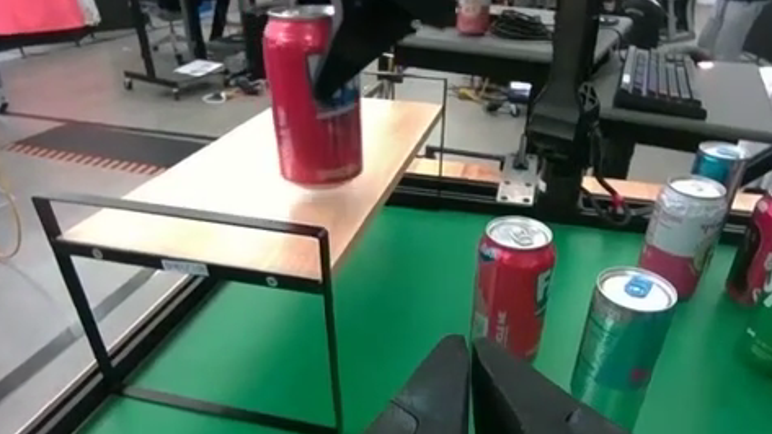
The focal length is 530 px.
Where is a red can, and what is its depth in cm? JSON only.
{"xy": [315, 124], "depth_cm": 36.7}
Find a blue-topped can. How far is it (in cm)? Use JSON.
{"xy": [635, 294], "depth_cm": 34.6}
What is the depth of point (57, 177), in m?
2.83
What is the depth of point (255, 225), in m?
0.32
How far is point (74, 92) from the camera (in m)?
4.12
